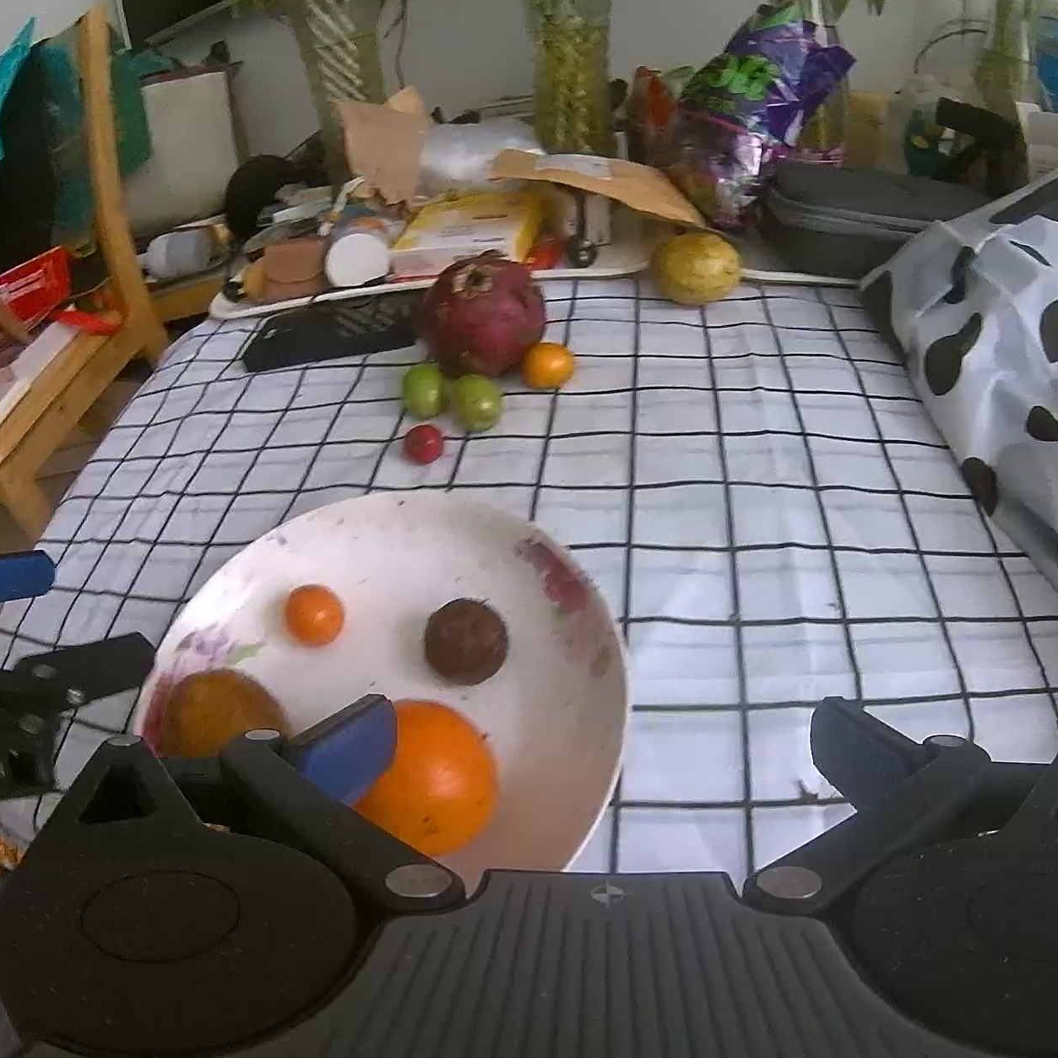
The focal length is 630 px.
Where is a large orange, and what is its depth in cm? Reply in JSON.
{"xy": [437, 793], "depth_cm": 17.1}
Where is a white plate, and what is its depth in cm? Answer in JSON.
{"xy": [395, 556], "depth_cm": 27.4}
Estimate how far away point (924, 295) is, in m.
0.35
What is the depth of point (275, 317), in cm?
44.6
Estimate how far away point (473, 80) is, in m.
0.85
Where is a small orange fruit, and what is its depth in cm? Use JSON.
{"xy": [550, 362], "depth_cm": 35.7}
